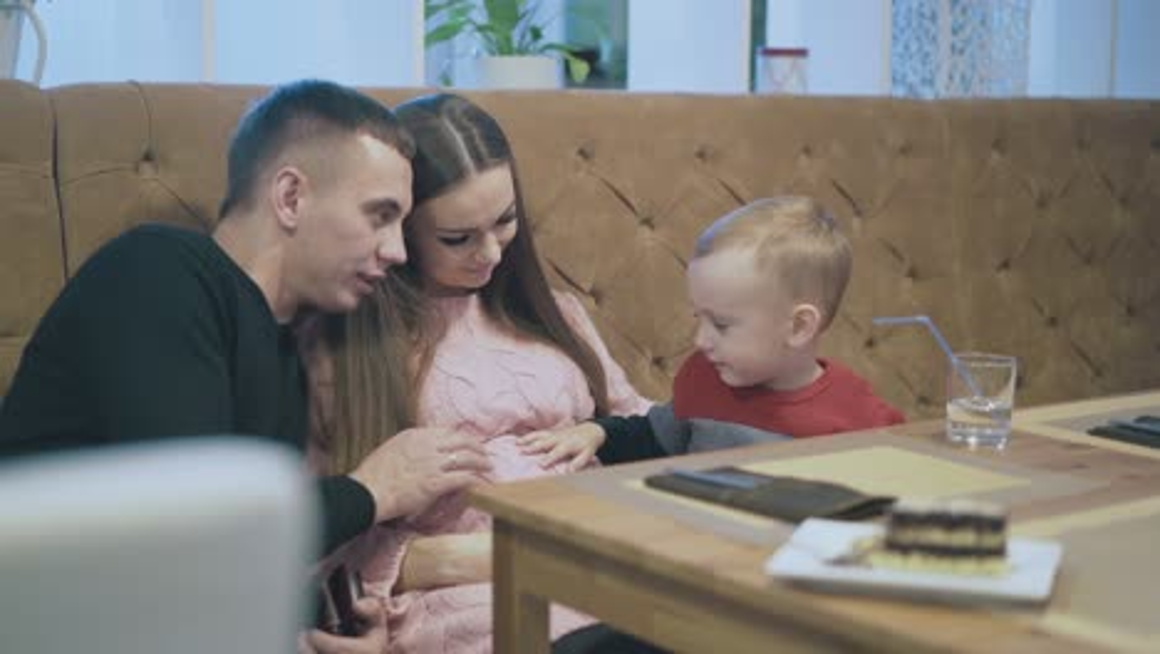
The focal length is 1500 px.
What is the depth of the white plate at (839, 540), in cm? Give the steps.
Edge pixels: (778, 547), (1055, 577)
True span ~ 19.8 cm
Apparent span = sqrt((1055 - 778)**2 + (577 - 547)**2) = 279 px
Distance = focal length * true span / apparent span = 1500 * 19.8 / 279 = 106.5 cm
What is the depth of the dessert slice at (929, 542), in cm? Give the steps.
Edge pixels: (870, 549), (1007, 555)
True span ~ 9.8 cm
Apparent span = sqrt((1007 - 870)**2 + (555 - 549)**2) = 137 px
Distance = focal length * true span / apparent span = 1500 * 9.8 / 137 = 107.3 cm
